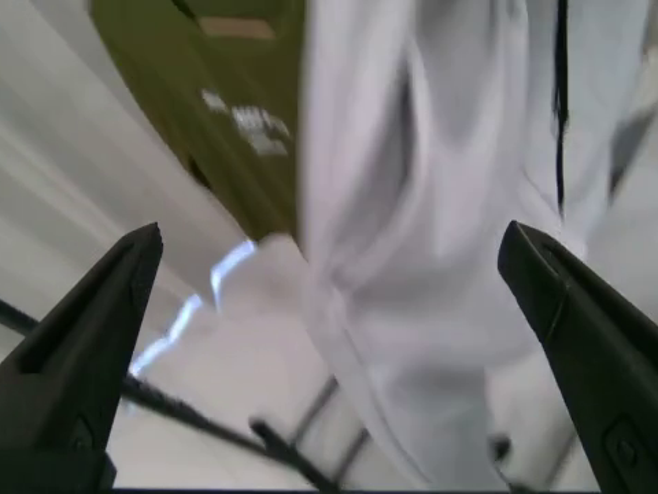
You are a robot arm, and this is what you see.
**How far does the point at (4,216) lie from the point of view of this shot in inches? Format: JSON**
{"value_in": 38.2}

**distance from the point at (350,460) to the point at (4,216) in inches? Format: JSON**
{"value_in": 38.7}

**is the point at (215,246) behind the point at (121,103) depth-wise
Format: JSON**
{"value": true}

